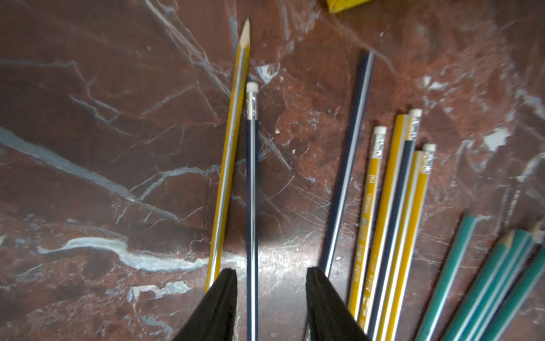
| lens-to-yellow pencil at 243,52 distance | 11.0 cm |
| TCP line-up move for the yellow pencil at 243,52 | Left by 1.6 cm, up by 9.5 cm |
